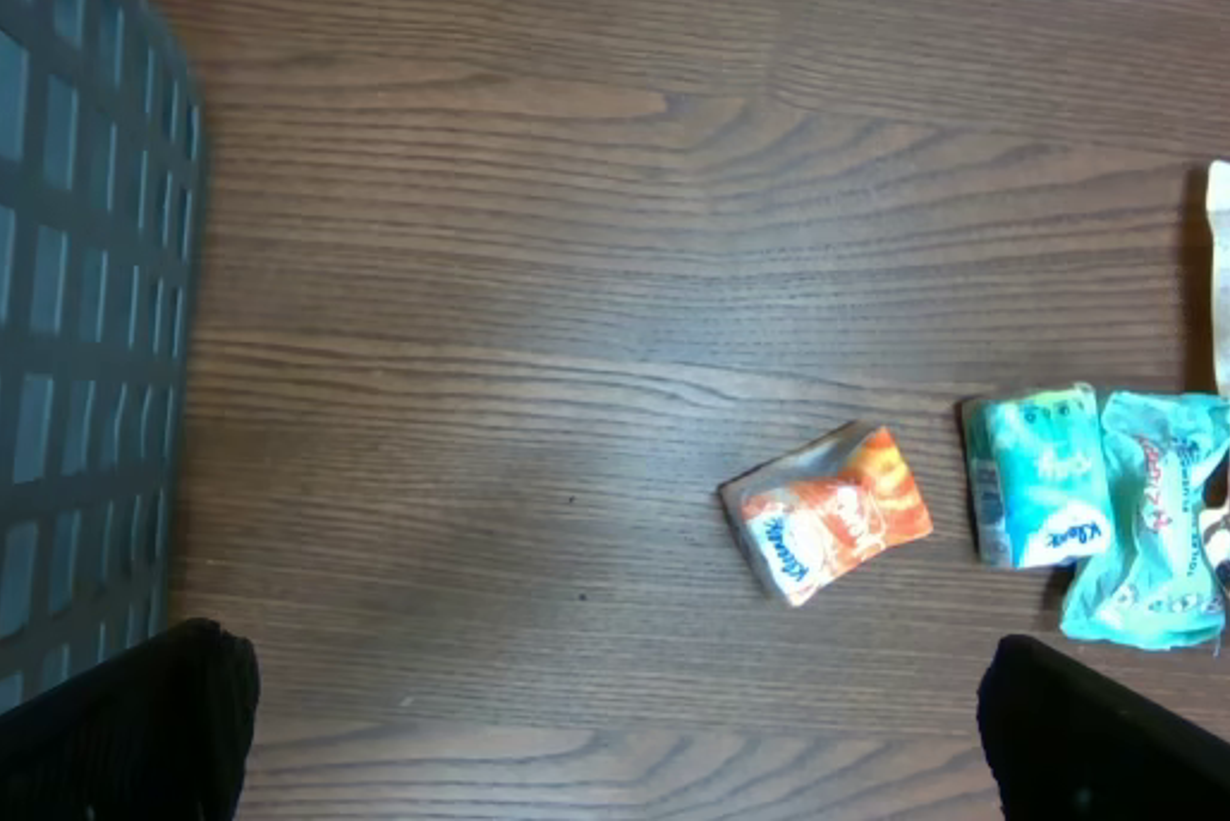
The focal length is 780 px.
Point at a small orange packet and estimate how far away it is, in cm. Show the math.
Location: (829, 506)
Edge pixels: (746, 552), (908, 471)
Size in pixels = √((908 − 746)² + (552 − 471)²) = 181 px
Real size ≈ 7.6 cm
Depth = focal length × real size / size in pixels = 780 × 7.6 / 181 = 32.8 cm
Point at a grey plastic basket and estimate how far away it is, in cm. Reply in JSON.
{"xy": [25, 161], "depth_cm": 17.5}
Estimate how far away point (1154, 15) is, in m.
0.38
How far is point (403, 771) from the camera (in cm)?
32.9
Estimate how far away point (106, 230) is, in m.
0.22
